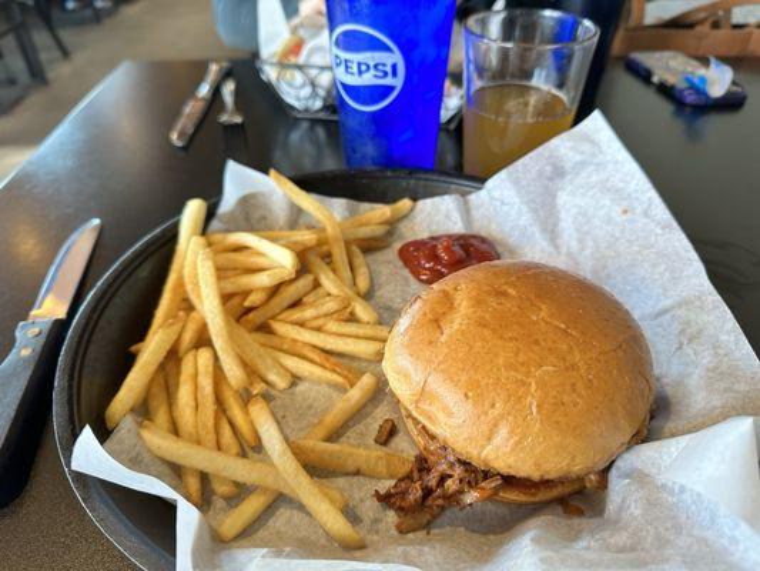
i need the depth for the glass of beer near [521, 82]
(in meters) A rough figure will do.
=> From the lens, the glass of beer near [521, 82] is about 0.47 m away.
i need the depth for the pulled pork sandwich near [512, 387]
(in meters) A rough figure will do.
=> From the lens, the pulled pork sandwich near [512, 387] is about 0.33 m away.
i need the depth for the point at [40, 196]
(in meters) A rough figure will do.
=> From the lens, the point at [40, 196] is about 0.50 m away.
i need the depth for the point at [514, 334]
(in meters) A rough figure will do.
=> From the lens, the point at [514, 334] is about 0.34 m away.
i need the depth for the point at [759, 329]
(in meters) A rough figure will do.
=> From the lens, the point at [759, 329] is about 0.40 m away.
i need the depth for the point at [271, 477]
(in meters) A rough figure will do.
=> From the lens, the point at [271, 477] is about 0.34 m away.
